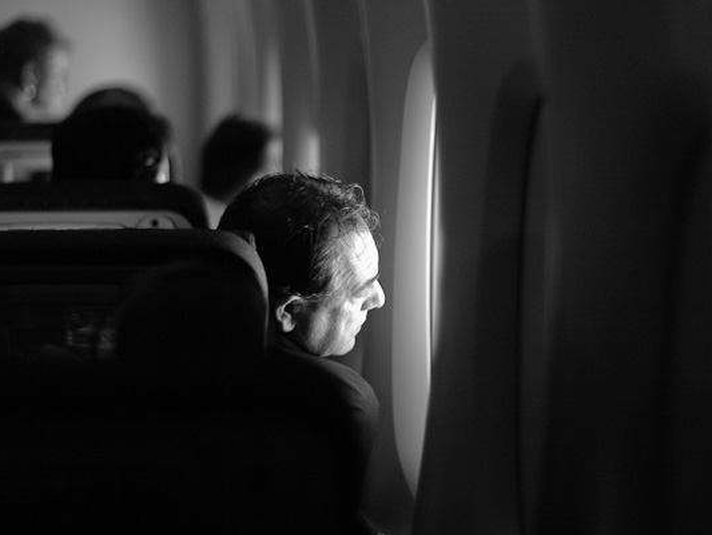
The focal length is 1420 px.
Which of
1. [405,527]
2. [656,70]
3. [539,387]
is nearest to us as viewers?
[656,70]

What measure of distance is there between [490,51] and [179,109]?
34.0 ft

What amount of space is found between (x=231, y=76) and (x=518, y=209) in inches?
369

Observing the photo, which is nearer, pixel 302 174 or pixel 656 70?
pixel 656 70

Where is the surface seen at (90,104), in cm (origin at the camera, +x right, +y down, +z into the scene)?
(-75, -46, 405)

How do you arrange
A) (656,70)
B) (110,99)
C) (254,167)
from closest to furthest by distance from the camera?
(656,70), (110,99), (254,167)

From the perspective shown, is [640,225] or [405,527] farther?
[405,527]

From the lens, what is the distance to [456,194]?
2.81 metres

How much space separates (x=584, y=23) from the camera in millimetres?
2037

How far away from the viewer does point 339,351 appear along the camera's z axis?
2544mm

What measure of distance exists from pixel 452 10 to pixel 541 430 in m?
0.88

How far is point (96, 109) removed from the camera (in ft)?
12.0

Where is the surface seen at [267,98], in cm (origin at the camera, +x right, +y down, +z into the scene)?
(-58, -112, 945)

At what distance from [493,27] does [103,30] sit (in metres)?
10.9

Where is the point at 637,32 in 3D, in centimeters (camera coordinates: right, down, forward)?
(37, -31, 189)

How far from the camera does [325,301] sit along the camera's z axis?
97.0 inches

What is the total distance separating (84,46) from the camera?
12969 millimetres

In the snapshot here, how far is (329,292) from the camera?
8.03ft

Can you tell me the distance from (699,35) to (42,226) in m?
1.43

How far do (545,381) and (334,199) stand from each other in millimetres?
509

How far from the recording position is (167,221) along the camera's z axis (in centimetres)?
260

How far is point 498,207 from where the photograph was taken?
2662 millimetres
